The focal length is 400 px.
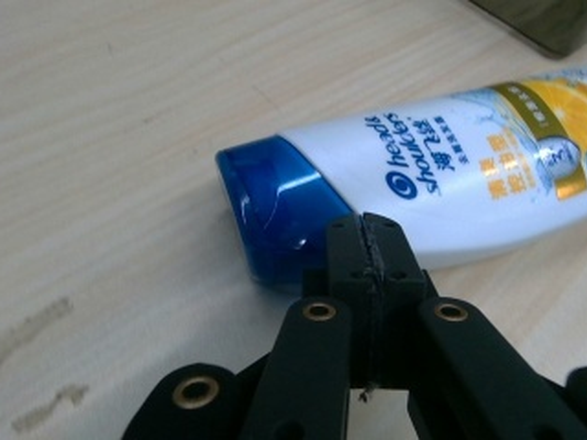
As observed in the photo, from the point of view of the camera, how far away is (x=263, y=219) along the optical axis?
0.114m

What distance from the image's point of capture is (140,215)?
0.478ft

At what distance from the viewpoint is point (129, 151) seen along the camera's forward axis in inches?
6.33

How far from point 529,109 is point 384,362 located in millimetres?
103

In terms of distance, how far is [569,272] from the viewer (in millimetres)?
137

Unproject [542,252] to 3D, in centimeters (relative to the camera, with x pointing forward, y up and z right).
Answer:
(14.1, -1.2, 9.3)

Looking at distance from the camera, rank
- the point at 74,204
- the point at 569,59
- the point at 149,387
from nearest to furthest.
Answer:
the point at 149,387
the point at 74,204
the point at 569,59

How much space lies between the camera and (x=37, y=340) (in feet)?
0.403

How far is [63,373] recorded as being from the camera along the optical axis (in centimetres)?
11.8

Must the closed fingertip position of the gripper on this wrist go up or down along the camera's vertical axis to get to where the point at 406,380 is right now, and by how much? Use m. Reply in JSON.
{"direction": "down", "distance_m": 0.025}

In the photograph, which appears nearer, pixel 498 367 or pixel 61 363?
pixel 498 367

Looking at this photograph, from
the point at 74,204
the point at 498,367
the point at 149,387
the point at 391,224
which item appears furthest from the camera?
the point at 74,204

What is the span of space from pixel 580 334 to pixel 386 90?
12.7 centimetres

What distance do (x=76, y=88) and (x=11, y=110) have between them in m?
0.025

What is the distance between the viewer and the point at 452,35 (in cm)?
20.9

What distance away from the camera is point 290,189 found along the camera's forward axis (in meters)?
0.115

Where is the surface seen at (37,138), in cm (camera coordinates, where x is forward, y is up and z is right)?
(16.3, 3.2, -10.0)

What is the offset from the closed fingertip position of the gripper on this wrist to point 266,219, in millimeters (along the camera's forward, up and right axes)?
(2, 8, -26)

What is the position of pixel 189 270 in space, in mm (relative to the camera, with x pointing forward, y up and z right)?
(135, -17, -34)

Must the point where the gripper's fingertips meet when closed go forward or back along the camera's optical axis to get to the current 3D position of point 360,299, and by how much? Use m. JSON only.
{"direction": "back", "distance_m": 0.036}

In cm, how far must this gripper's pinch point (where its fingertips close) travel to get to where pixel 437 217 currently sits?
2.7

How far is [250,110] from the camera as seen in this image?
17.4 centimetres

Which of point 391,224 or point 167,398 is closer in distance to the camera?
point 167,398

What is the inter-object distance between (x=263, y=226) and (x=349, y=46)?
0.129 metres

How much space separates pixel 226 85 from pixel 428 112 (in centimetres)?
9.5

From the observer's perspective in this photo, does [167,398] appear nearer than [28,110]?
Yes
